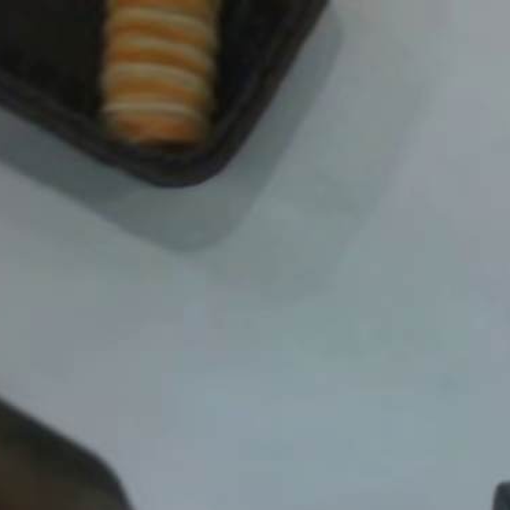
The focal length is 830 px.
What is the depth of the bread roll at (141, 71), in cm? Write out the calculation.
Real size: about 6.1 cm
Endpoints: (102, 69), (214, 76)
Apparent size = sqrt((214 - 102)^2 + (76 - 69)^2) = 112 px
Distance from the camera = focal length * real size / apparent size = 830 * 6.1 / 112 = 45.2 cm
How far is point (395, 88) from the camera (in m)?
0.523
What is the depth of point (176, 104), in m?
0.451
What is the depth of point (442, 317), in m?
0.492
